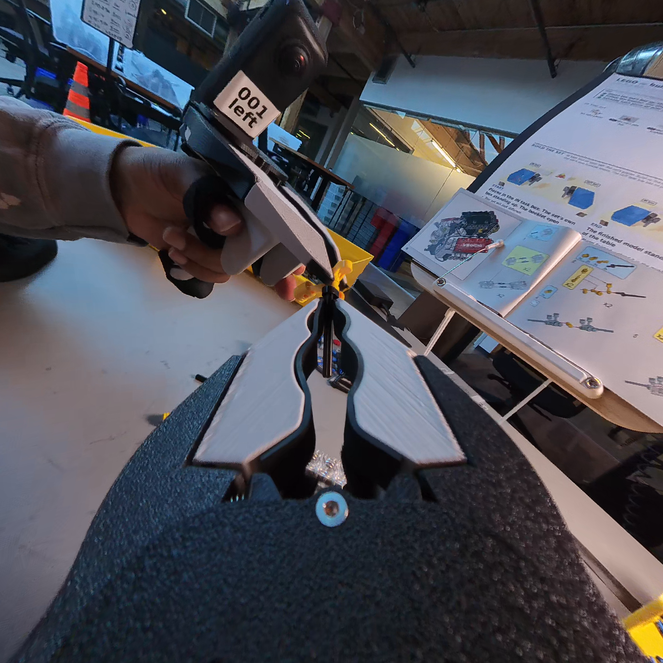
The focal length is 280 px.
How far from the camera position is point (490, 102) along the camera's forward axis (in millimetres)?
3731

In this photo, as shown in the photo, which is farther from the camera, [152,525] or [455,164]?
[455,164]

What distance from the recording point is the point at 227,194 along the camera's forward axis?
0.17 m

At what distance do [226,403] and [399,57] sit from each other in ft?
22.79

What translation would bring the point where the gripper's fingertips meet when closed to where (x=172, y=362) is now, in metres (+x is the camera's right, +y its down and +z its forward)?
(-0.150, 0.044, 0.108)

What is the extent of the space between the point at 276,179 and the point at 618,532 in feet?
2.03

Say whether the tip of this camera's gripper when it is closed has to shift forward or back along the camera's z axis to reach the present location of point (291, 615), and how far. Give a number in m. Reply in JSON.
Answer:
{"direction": "back", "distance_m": 0.113}

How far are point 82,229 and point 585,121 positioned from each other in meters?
0.61

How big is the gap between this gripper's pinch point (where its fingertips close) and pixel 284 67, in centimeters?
16.9

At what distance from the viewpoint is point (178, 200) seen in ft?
0.63

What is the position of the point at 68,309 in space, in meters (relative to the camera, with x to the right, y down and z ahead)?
(-0.240, -0.020, 0.254)

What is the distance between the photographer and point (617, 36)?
2.85 m

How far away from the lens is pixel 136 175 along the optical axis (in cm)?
19.0

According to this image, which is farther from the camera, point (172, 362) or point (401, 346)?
point (172, 362)

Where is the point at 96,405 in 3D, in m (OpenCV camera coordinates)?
(-0.167, 0.053, 0.198)

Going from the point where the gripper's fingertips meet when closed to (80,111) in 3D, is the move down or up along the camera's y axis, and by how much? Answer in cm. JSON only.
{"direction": "up", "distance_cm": 148.2}

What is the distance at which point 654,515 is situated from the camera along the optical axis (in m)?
1.21

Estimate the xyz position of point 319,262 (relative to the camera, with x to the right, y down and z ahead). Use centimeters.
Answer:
(-0.6, -3.6, 14.7)

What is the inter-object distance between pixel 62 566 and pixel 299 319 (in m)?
0.16

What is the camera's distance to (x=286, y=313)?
0.45 m

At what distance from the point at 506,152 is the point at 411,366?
1.555 ft

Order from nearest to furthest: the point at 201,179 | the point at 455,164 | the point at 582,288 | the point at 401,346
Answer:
the point at 401,346, the point at 201,179, the point at 582,288, the point at 455,164

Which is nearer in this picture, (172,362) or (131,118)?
(172,362)

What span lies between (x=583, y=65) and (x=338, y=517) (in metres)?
5.06

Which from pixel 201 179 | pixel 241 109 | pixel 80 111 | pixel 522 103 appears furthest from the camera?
pixel 522 103

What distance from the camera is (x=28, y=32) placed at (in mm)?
2006

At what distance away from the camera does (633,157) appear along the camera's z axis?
343mm
